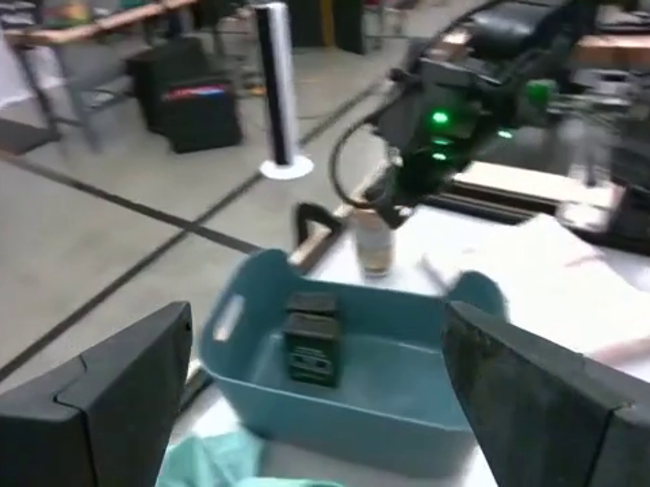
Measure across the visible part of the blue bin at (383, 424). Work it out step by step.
Physical span ~ 18.3 cm
Opposite edges: (320, 452), (366, 289)
Apparent span = sqrt((366 - 320)**2 + (452 - 289)**2) = 169 px
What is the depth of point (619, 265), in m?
0.580
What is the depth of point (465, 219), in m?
0.699
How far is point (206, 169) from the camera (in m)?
2.838
